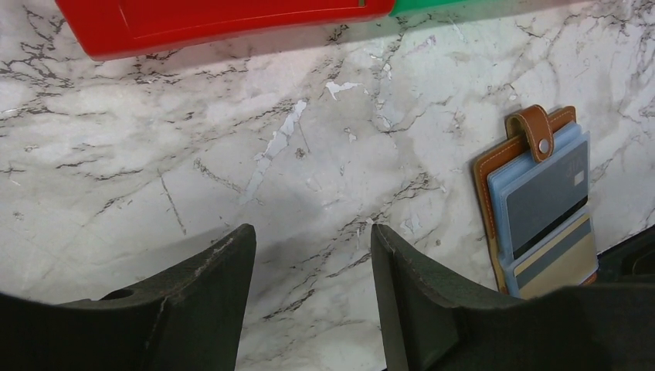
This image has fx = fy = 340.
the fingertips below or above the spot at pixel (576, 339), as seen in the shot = above
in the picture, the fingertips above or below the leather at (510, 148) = below
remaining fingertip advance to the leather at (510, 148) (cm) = 7.9
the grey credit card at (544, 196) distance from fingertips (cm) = 17.2
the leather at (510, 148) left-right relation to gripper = right
